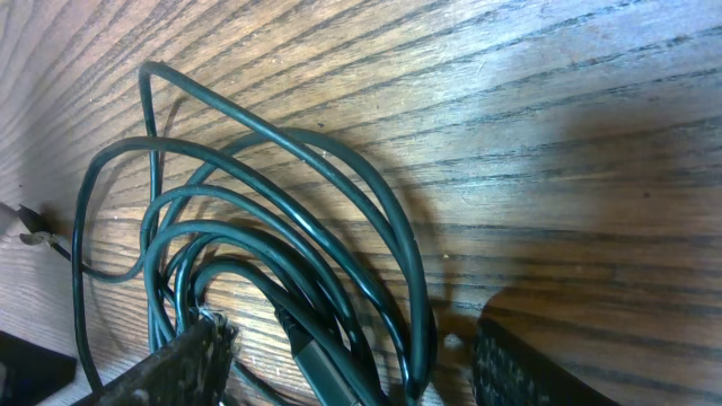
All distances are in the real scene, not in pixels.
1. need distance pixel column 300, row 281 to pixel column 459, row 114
roughly 67 mm
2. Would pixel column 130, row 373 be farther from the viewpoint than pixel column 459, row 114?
no
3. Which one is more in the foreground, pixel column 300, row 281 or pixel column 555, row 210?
pixel column 555, row 210
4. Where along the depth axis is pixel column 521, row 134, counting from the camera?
roughly 85 mm
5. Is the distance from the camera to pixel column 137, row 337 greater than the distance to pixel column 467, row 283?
yes
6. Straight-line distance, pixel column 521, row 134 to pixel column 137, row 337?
roughly 212 mm
